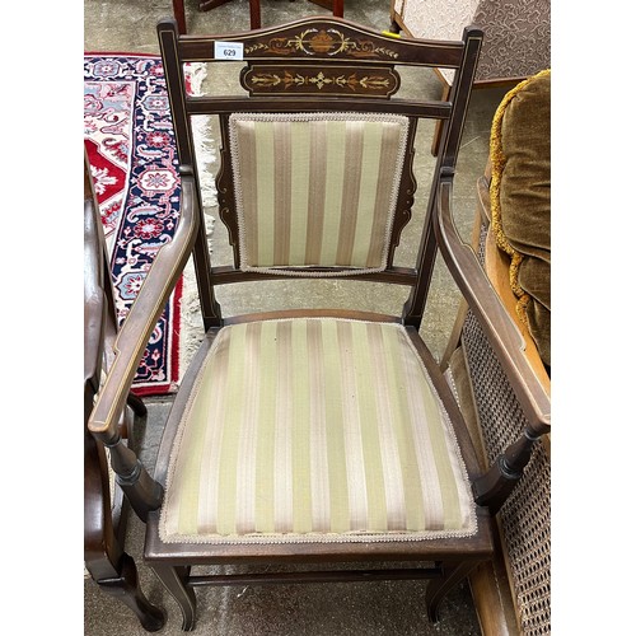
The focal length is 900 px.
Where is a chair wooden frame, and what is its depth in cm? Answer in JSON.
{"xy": [192, 237], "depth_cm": 138.9}
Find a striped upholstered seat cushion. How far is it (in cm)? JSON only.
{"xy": [316, 440], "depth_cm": 133.3}
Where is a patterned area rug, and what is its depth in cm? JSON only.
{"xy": [138, 188], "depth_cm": 237.7}
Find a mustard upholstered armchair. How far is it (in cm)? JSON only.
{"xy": [481, 368], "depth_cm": 162.8}
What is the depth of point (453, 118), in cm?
136.2
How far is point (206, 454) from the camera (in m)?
1.315
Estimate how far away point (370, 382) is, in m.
1.414
